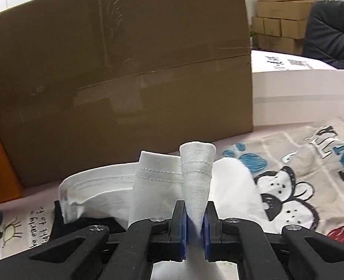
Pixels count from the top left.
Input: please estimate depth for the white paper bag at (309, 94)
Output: I'd say 0.463 meters.
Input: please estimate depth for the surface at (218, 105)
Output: I'd say 0.440 meters.
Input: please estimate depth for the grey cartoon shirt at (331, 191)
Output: I'd say 0.293 meters.
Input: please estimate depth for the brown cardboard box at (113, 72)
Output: I'd say 0.382 meters.
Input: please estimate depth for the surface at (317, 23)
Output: I'd say 1.500 meters.
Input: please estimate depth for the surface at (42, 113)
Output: I'd say 0.383 meters.
